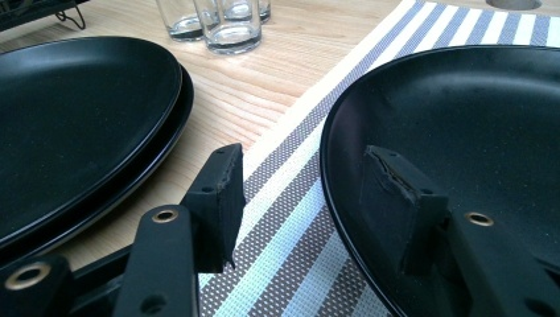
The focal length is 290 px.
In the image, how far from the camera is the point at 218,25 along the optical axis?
25.7cm

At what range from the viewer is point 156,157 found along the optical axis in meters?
0.14

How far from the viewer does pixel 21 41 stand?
1.155 feet

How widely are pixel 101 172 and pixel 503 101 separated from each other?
0.23 meters

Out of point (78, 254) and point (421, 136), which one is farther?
point (421, 136)

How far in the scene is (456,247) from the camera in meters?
0.06

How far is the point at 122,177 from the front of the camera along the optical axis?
131 mm

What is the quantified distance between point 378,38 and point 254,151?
0.592ft

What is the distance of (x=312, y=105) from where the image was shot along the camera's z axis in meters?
0.21

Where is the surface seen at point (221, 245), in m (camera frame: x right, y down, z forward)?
(-0.015, 0.022, 0.073)

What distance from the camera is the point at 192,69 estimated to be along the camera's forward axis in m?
0.26

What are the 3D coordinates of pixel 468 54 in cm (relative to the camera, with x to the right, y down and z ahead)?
(12.5, -6.8, 18.8)

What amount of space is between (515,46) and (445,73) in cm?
4.4

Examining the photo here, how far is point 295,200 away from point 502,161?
0.11 meters

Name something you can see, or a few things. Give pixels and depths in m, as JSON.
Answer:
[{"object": "plate", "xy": [477, 119], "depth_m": 0.171}]

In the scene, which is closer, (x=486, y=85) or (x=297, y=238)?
(x=297, y=238)

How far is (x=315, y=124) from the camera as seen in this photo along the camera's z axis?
192 millimetres

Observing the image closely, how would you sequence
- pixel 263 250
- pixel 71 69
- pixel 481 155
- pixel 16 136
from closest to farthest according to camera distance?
1. pixel 263 250
2. pixel 481 155
3. pixel 16 136
4. pixel 71 69
